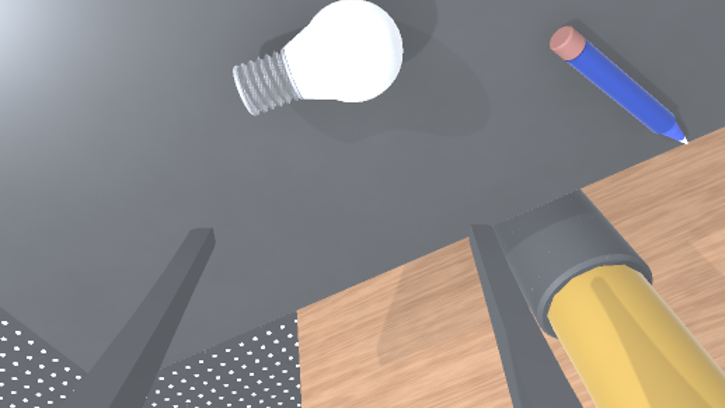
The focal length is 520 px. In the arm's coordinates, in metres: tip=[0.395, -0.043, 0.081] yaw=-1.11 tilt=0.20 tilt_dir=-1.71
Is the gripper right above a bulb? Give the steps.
Bulb: pixel (327, 59)
Where the gripper would land: (312, 69)
Gap right in the picture ≈ 0.007 m
Gap up in the picture ≈ 0.005 m
Picture right, in the arm's axes = (cos(yaw), sin(yaw)) = (cos(-1.11), sin(-1.11)) = (0.445, -0.896)
Picture up, in the arm's axes = (-sin(yaw), cos(yaw)) = (0.896, 0.445)
Move = gap right × picture right + gap up × picture up = 0.007 × (0.445, -0.896) + 0.005 × (0.896, 0.445) = (0.008, -0.004) m
Target = tip + move = (0.395, -0.043) + (0.008, -0.004) = (0.403, -0.047) m
Distance to move = √(0.008² + (-0.004)²) = 0.009 m
Lined up (within 0.02 m)? 0.009 < 0.02, so yes
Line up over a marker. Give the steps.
Marker: pixel (614, 82)
Where the gripper would land: (312, 69)
Gap right in the picture ≈ 0.168 m
Gap up in the picture ≈ -0.031 m
Picture right, in the arm's axes = (cos(yaw), sin(yaw)) = (cos(-1.11), sin(-1.11)) = (0.445, -0.896)
Picture up, in the arm's axes = (-sin(yaw), cos(yaw)) = (0.896, 0.445)
Move = gap right × picture right + gap up × picture up = 0.168 × (0.445, -0.896) + (-0.031) × (0.896, 0.445) = (0.047, -0.164) m
Target = tip + move = (0.395, -0.043) + (0.047, -0.164) = (0.442, -0.207) m
Distance to move = √(0.047² + (-0.164)²) = 0.171 m
Lined up already (within 0.02 m)? 0.171 ≥ 0.02, so no
